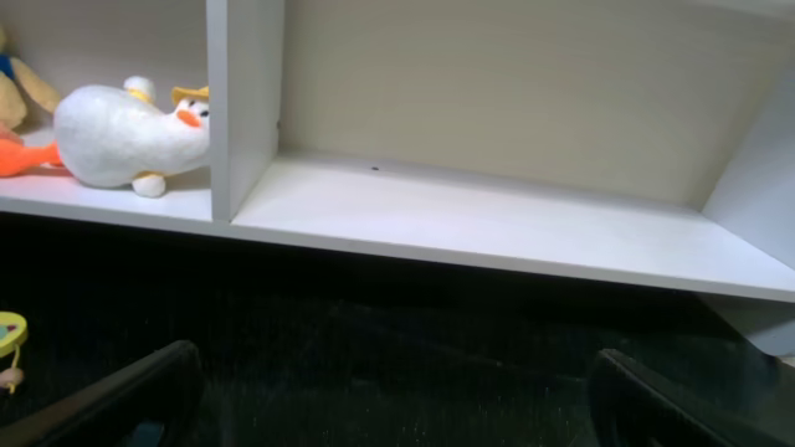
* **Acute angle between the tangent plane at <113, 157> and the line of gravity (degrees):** 5
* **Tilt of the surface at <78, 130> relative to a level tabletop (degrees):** 77
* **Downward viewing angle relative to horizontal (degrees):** 27
